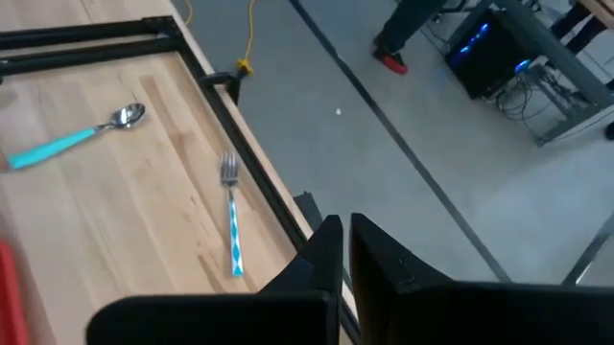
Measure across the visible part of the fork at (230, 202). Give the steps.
Actual size ~ 21.3 cm
Opposite edges: (228, 152), (234, 275)
Size in the image = sqrt((234 - 228)**2 + (275 - 152)**2) = 123 px
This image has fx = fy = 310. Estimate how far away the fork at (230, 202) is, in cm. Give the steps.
Depth = focal length * actual size / size in the image = 310 * 21.3 / 123 = 53.7 cm
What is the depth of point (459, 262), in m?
1.69
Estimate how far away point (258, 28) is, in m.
2.06
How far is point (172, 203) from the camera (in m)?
0.49
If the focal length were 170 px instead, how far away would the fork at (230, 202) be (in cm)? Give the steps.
Depth = focal length * actual size / size in the image = 170 * 21.3 / 123 = 29.4 cm
